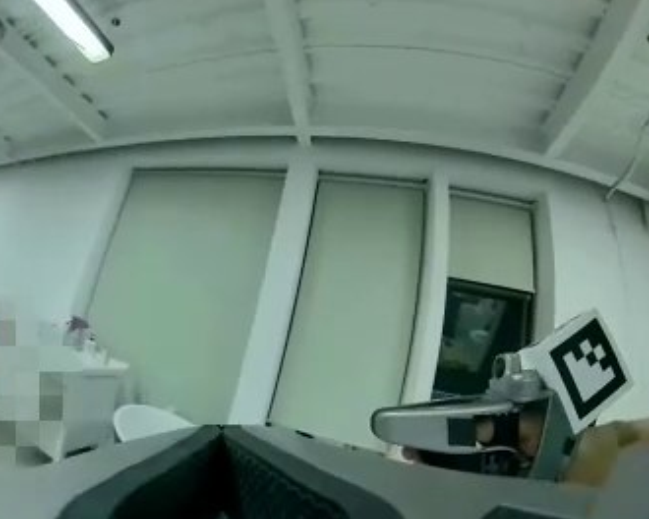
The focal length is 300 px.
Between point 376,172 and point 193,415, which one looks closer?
point 193,415

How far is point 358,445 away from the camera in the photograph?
66.77 inches

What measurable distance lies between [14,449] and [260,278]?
6.984 feet

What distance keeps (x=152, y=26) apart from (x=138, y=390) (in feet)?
8.259

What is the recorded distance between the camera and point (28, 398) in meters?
1.110

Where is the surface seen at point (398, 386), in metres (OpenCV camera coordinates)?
(0.482, 0.759, 1.818)

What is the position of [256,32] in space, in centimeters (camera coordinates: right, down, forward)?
(-29.3, -132.8, 150.7)

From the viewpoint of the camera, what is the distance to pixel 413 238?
83.87 inches

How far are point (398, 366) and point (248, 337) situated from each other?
97.6 cm

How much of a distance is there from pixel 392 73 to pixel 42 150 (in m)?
3.516

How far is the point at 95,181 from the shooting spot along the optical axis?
222.4 centimetres

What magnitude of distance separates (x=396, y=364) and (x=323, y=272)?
2.464 feet

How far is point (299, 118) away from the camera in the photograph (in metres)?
1.944

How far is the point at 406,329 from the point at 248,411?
3.598ft

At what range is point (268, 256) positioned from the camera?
6.946ft

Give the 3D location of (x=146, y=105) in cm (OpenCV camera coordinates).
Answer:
(-135.9, -133.5, 201.8)

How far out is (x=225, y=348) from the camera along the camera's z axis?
6.195 ft

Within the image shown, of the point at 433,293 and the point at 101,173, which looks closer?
the point at 433,293

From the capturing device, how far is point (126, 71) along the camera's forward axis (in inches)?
65.78

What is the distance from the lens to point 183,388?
5.846ft
